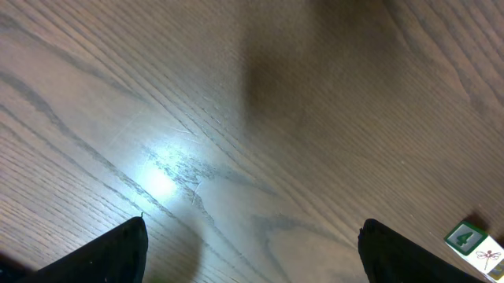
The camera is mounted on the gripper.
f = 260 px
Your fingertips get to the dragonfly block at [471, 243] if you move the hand 0.210 meters right, 0.123 meters down and 0.106 meters forward.
